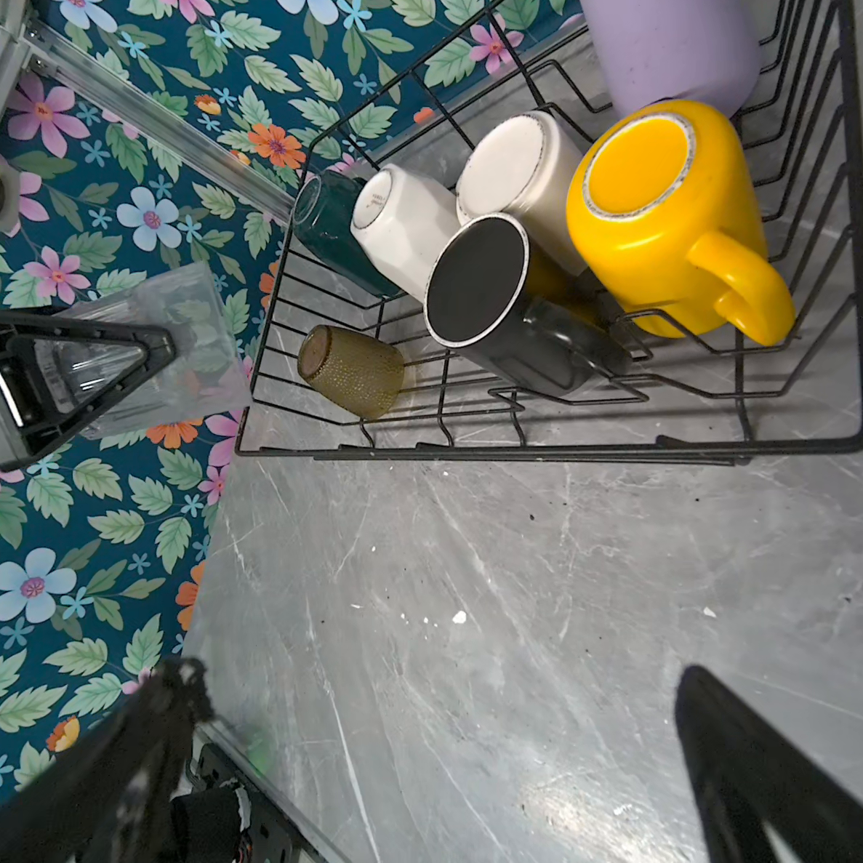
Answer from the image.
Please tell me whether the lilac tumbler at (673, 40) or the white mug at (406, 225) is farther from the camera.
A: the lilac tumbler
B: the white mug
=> B
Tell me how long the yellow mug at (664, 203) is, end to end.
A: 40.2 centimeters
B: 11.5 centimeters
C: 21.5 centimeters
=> B
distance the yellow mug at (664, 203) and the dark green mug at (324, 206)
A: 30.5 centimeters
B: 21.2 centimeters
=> A
